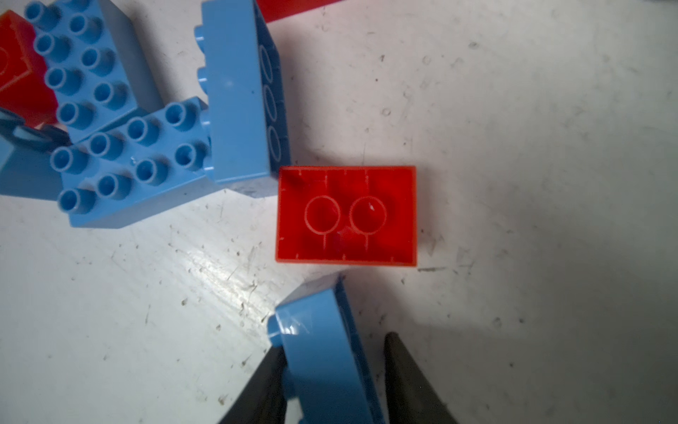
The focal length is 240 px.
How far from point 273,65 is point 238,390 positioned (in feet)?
0.44

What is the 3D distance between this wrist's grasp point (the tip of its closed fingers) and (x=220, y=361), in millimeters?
52

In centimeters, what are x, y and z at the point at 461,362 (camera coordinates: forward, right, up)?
(9.5, 4.9, -5.8)

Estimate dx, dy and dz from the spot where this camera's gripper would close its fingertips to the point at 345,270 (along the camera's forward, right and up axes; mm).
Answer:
(8, 4, 25)

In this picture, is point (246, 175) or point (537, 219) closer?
point (246, 175)

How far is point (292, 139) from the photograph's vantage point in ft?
0.36

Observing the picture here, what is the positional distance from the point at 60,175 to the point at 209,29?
0.279 feet

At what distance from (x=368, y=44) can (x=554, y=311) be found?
0.13 meters

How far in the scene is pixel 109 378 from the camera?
0.348 feet

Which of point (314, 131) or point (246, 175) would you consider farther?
point (314, 131)

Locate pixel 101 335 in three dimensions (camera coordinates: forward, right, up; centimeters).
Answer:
(10.9, -10.8, -5.4)

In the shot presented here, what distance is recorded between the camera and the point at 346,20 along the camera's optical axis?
4.48 inches

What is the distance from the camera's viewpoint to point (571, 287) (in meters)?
0.10

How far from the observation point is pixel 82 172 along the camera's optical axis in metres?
0.10

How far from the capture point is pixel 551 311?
94mm

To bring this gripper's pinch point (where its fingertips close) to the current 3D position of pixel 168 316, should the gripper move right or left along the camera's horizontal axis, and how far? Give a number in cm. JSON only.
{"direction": "left", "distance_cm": 7.5}

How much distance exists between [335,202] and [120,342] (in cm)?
11.6

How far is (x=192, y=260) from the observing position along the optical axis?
10.9 centimetres

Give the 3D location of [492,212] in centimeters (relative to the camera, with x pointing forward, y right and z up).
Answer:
(10.0, 6.5, -0.2)

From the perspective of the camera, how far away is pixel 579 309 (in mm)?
94

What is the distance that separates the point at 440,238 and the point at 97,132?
14.9 centimetres

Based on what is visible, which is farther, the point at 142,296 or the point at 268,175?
the point at 142,296

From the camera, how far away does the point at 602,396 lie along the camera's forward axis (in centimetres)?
9.0

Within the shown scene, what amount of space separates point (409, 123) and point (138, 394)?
6.45 inches

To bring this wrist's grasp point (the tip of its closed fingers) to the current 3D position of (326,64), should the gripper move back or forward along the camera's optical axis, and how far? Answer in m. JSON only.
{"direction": "forward", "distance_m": 0.018}
